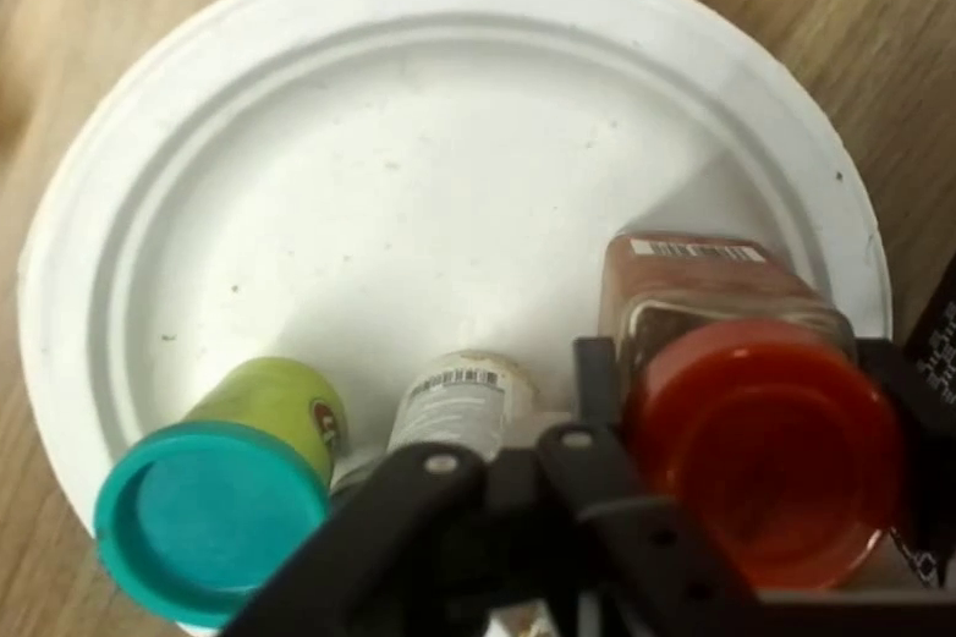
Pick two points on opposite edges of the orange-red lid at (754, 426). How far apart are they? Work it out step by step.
True size ~ 4.4 cm
Opposite edges: (670, 345), (875, 543)
Apparent size = sqrt((875 - 670)**2 + (543 - 345)**2) = 285 px
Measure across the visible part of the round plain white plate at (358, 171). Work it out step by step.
True size ~ 19.1 cm
Opposite edges: (19, 291), (806, 94)
Apparent size = sqrt((806 - 19)**2 + (291 - 94)**2) = 811 px
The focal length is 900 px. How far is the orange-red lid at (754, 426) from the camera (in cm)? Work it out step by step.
Depth = focal length * true size / apparent size = 900 * 4.4 / 285 = 13.9 cm
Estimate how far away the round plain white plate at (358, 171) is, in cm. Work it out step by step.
Depth = focal length * true size / apparent size = 900 * 19.1 / 811 = 21.2 cm
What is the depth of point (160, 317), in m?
0.235
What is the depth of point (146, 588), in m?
0.200
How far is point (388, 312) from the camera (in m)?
0.240
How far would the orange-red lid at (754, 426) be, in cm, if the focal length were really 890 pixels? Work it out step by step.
Depth = focal length * true size / apparent size = 890 * 4.4 / 285 = 13.7 cm
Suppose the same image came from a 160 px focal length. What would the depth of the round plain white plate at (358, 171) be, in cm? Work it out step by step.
Depth = focal length * true size / apparent size = 160 * 19.1 / 811 = 3.8 cm
